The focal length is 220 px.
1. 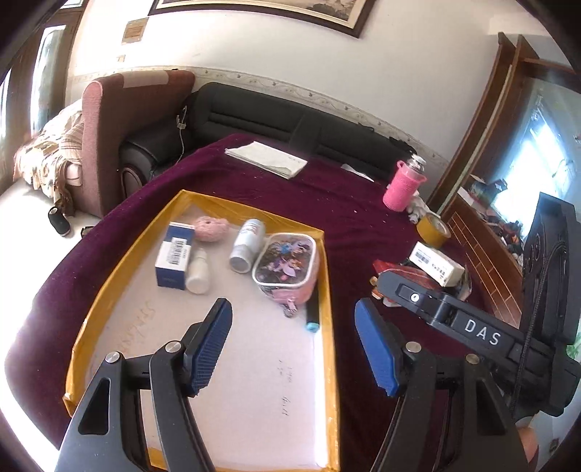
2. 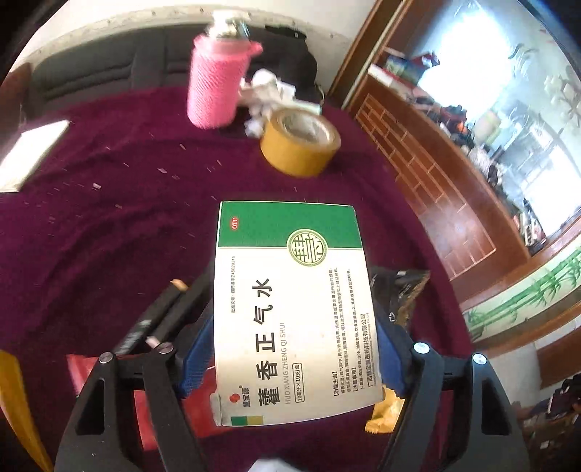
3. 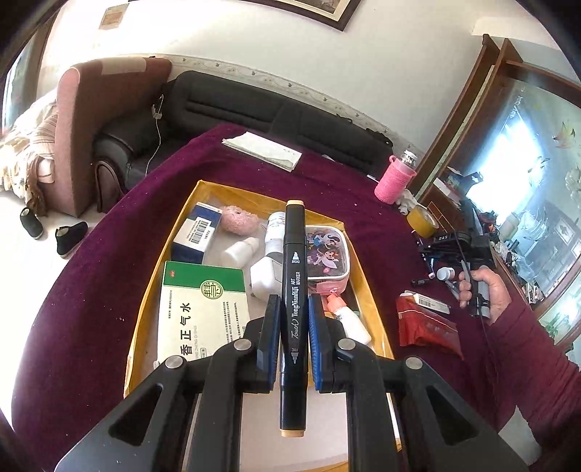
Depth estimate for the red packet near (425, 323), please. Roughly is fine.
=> 27 centimetres
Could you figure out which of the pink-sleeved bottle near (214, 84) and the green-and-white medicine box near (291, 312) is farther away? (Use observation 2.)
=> the pink-sleeved bottle
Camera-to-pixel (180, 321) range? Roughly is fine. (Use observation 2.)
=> 14 centimetres
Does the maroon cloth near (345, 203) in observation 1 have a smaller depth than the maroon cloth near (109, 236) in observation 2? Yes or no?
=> no
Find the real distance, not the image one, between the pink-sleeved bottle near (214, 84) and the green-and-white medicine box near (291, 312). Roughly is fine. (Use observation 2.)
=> 30 centimetres
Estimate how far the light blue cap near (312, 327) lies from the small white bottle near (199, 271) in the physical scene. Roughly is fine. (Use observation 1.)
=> 14 centimetres
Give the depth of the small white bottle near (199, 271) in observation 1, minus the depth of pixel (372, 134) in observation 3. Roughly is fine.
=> -131 centimetres
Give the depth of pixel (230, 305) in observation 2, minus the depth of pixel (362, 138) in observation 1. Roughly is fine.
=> -131 centimetres
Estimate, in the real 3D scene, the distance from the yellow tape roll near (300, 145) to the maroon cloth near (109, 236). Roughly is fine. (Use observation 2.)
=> 24 centimetres
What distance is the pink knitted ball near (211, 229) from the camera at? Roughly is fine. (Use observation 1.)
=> 27 centimetres
